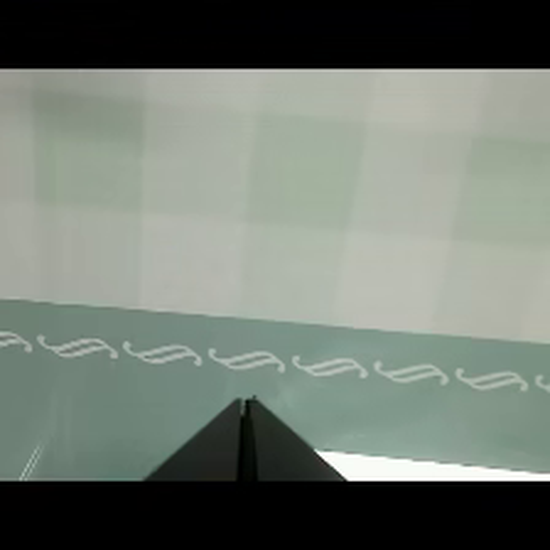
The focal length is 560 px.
<question>What's nearer the camera in this picture, pixel [369, 92] or pixel [548, 342]?</question>
<answer>Pixel [369, 92].</answer>
<question>Check the photo: how much farther is pixel [168, 426] than pixel [286, 106], in m?</question>
<answer>0.054 metres.</answer>
<question>From the camera, how far is pixel [293, 241], in m?</question>
<answer>0.234 metres.</answer>
<question>What's the depth of pixel [413, 200] in this frame, in m?</question>
<answer>0.230 metres.</answer>
<question>What depth does the camera see pixel [246, 303] at, in m?</question>
<answer>0.244 metres.</answer>
<question>I need the actual distance from pixel [369, 92] to pixel [413, 200], not the on-screen one. [m]</question>
<answer>0.047 metres.</answer>
